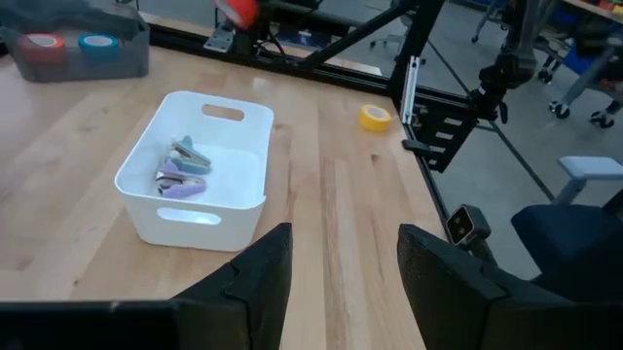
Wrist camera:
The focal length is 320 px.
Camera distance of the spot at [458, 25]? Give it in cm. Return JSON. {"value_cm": 567.9}
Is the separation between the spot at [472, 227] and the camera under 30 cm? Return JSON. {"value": false}
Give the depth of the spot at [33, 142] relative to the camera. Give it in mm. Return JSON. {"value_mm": 398}
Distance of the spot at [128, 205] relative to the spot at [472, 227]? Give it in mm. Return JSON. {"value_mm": 392}
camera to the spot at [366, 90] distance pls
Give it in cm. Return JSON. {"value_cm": 75.5}
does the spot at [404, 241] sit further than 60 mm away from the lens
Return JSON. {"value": true}
